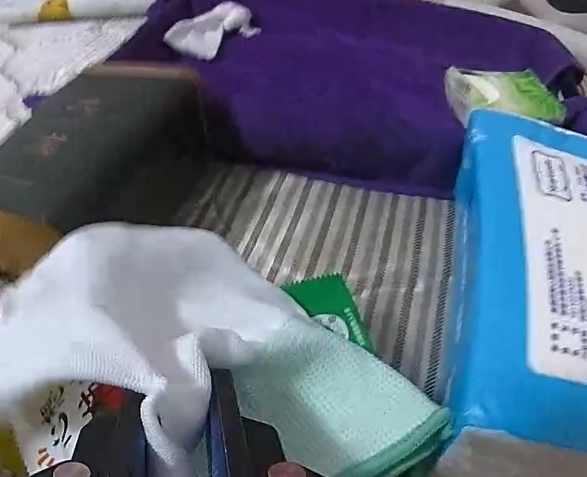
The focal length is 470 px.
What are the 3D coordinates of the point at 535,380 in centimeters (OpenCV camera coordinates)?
(7.1, 3.8, 11.9)

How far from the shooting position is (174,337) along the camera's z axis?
0.120 metres

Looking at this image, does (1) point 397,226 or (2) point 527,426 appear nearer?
(2) point 527,426

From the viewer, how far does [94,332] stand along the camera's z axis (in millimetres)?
113

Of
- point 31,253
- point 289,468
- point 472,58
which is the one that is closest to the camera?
point 289,468

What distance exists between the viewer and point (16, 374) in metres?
0.114

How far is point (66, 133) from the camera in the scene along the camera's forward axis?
19.1 centimetres

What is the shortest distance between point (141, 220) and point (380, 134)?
12.6 cm

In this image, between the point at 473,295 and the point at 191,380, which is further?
the point at 473,295

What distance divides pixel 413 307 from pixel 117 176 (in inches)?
5.49

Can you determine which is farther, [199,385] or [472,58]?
[472,58]

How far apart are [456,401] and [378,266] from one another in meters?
0.100

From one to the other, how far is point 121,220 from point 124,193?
1.2 cm

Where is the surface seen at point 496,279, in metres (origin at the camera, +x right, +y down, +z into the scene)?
(0.067, 0.012, 0.143)

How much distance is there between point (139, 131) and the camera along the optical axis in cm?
19.5

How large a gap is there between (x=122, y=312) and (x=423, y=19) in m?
0.358

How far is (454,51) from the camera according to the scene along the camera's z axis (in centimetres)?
35.8

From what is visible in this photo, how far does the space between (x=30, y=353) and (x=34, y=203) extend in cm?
7.0

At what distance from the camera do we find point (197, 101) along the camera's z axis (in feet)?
0.753

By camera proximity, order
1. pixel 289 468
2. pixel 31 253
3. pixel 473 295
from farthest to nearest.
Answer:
pixel 31 253 → pixel 473 295 → pixel 289 468

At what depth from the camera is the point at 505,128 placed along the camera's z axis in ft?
0.649

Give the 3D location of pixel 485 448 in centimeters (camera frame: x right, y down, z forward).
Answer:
(5.8, 5.7, 11.7)

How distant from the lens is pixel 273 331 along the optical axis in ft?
0.429
